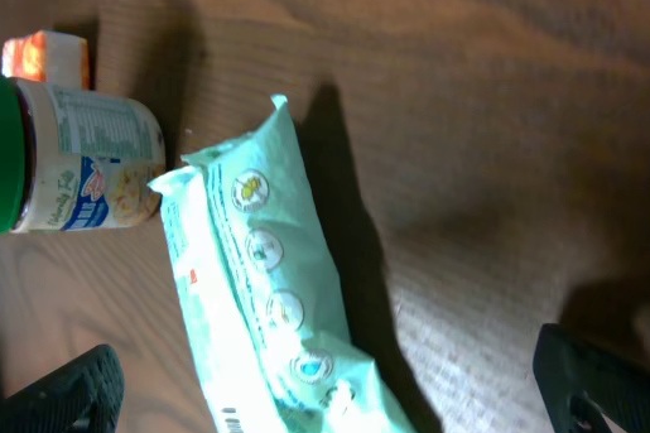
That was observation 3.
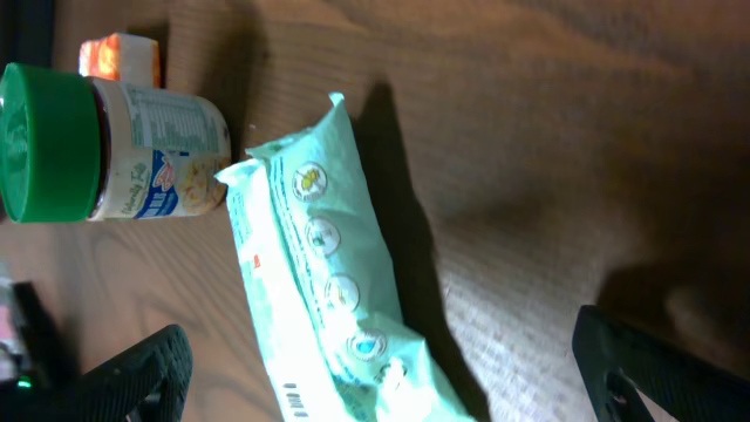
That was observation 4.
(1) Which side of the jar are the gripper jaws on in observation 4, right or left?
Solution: right
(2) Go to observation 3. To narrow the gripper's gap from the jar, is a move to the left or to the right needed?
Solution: left
